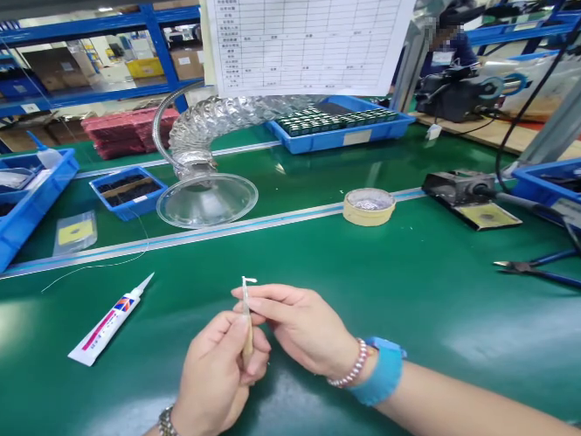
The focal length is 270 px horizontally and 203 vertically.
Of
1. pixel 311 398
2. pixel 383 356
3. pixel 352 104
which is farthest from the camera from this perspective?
pixel 352 104

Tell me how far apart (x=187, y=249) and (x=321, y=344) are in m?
0.323

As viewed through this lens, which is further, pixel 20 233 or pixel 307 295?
pixel 20 233

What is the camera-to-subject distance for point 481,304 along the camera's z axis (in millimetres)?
404

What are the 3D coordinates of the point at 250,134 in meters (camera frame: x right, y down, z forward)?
(-0.164, -0.446, 1.075)

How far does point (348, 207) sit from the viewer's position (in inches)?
20.38

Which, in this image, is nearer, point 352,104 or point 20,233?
point 20,233

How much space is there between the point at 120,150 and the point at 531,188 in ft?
3.396

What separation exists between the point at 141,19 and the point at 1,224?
196.5 centimetres

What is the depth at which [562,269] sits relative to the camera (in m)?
0.451

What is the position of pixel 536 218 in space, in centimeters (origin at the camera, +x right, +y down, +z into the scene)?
(40.2, -0.2, 53.6)

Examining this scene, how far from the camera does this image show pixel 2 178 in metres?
0.557

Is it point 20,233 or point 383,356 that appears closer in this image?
point 383,356

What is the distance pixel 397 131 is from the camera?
0.837 metres

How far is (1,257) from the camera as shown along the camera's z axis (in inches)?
16.50

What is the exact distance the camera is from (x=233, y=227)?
525mm

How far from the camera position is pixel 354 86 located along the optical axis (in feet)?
1.106

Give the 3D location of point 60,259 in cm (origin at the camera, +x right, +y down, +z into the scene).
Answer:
(-43.0, 10.5, 45.0)

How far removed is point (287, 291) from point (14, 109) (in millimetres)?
2763

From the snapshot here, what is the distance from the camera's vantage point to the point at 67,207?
0.599m

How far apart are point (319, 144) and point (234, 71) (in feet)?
1.593

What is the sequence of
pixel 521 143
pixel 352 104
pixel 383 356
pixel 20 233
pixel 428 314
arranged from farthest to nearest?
pixel 352 104, pixel 521 143, pixel 20 233, pixel 428 314, pixel 383 356

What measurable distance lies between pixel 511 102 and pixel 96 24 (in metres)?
2.104
